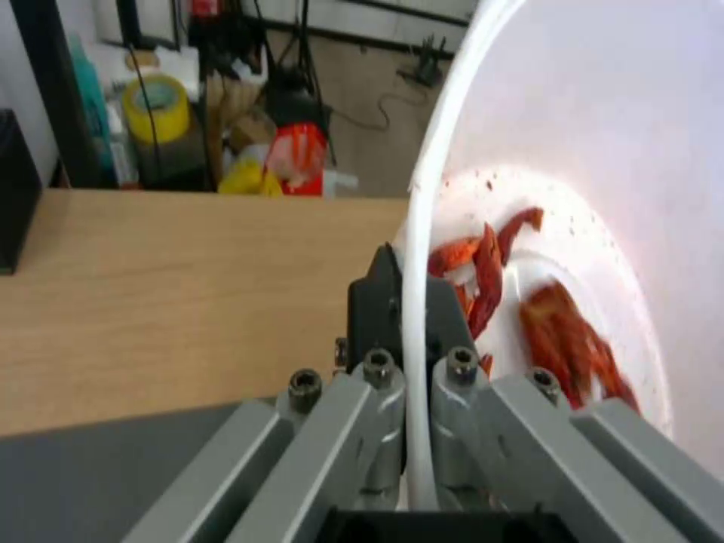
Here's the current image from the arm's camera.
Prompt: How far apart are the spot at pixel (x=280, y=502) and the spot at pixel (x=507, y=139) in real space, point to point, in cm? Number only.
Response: 17.9

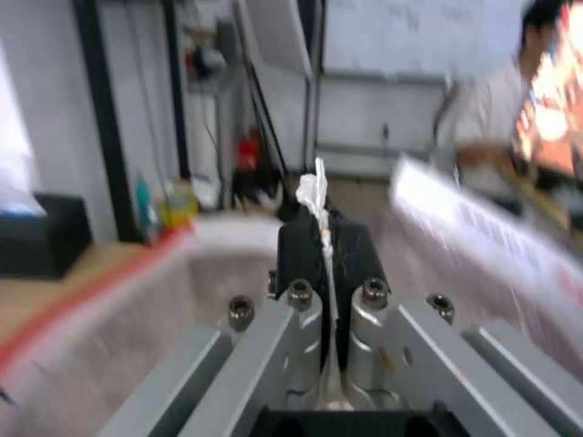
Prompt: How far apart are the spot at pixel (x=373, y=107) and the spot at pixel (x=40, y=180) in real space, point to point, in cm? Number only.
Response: 282.2

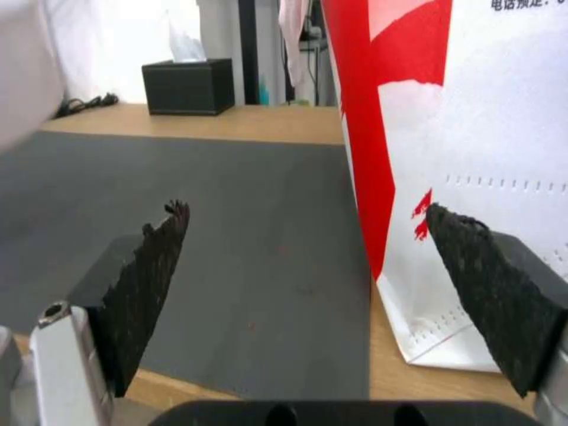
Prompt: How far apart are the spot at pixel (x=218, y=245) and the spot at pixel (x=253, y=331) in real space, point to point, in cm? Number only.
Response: 10.7

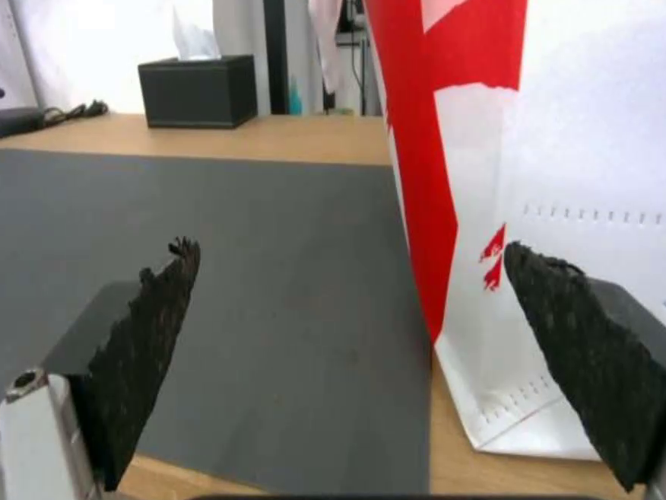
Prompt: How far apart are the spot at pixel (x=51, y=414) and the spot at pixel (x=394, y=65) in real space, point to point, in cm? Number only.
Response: 18.8

